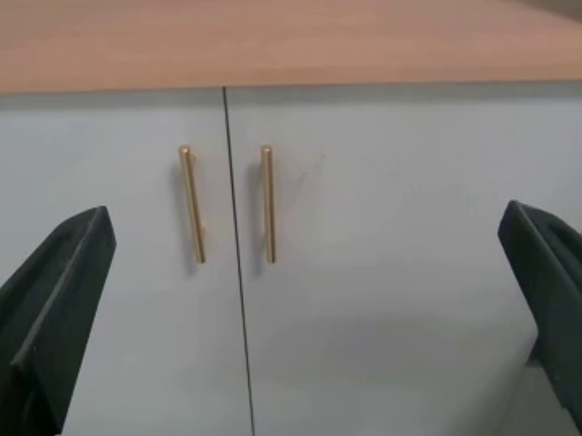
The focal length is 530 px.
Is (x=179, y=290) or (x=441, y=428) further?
(x=441, y=428)

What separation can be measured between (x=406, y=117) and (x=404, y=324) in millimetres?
312

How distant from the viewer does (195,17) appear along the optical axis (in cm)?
61.9

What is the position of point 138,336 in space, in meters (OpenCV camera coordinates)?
(-0.211, 0.163, 0.708)

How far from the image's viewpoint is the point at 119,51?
0.519 meters

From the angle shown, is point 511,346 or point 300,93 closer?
point 300,93

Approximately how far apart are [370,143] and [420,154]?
5.5cm

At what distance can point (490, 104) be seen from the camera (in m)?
0.515

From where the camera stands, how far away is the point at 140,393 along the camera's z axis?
79.1 centimetres

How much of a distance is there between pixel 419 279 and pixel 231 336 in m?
0.263

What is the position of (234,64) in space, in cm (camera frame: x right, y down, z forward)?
(-5.2, -14.0, 48.0)

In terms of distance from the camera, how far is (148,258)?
0.621 meters

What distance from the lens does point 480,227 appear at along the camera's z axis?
2.001ft

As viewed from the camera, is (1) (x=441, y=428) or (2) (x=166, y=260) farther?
(1) (x=441, y=428)

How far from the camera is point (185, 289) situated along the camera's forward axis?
0.654 meters

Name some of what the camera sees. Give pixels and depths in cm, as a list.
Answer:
- cabinet doors (140, 303): 66.7 cm

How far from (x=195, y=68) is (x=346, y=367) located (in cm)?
48.7

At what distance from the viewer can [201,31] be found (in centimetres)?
56.9
